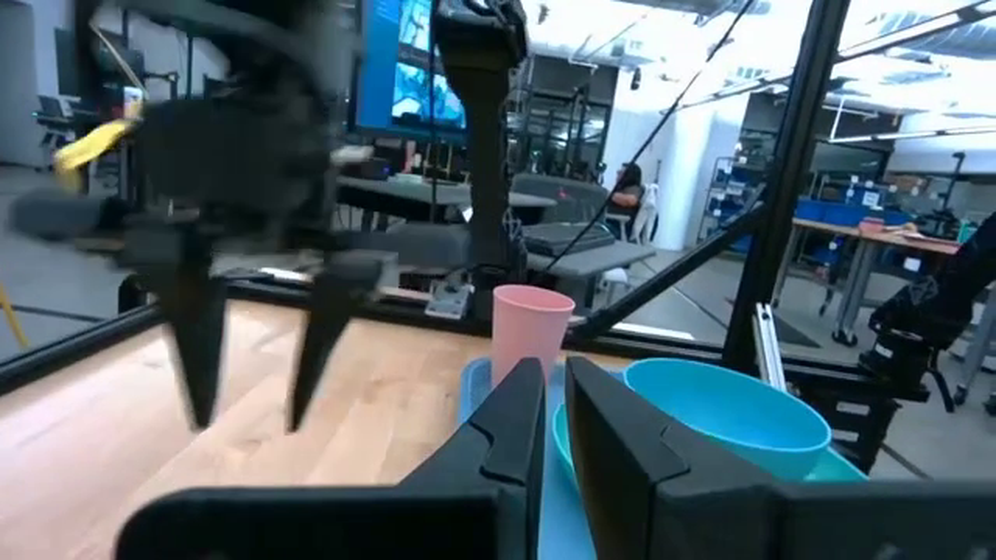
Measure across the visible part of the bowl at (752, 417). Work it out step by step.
True span ≈ 15.2 cm
Opposite edges: (647, 359), (819, 455)
Apparent span = √((819 - 647)² + (455 - 359)²) = 197 px
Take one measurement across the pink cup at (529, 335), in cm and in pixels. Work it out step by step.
True span ≈ 7.0 cm
Opposite edges: (491, 334), (561, 337)
Apparent span = √((561 - 491)² + (337 - 334)²) = 70 px
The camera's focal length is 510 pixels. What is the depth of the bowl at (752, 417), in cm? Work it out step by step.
Depth = focal length × true span / apparent span = 510 × 15.2 / 197 = 39.4 cm
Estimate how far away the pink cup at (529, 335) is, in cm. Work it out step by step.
Depth = focal length × true span / apparent span = 510 × 7.0 / 70 = 51.0 cm
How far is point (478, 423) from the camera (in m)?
0.075
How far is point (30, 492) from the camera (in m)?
0.301
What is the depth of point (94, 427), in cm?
37.1
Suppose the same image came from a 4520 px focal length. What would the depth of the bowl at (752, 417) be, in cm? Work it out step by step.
Depth = focal length × true span / apparent span = 4520 × 15.2 / 197 = 348.8 cm
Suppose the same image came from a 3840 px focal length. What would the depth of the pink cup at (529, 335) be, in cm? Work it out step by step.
Depth = focal length × true span / apparent span = 3840 × 7.0 / 70 = 384.0 cm
